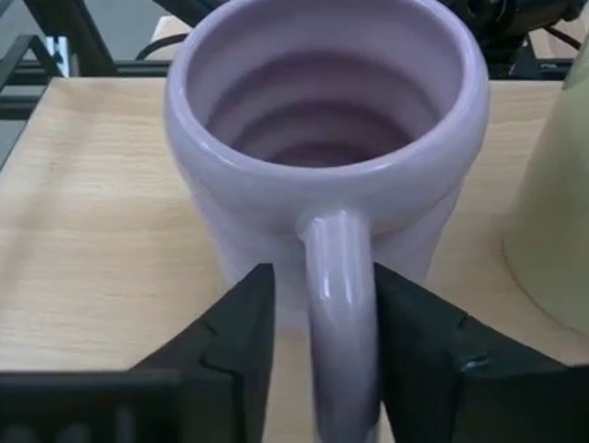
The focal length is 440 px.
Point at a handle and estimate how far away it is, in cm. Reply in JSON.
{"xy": [336, 233], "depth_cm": 8.9}
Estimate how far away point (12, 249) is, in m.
0.218
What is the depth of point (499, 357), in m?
0.060
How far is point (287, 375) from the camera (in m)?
0.172
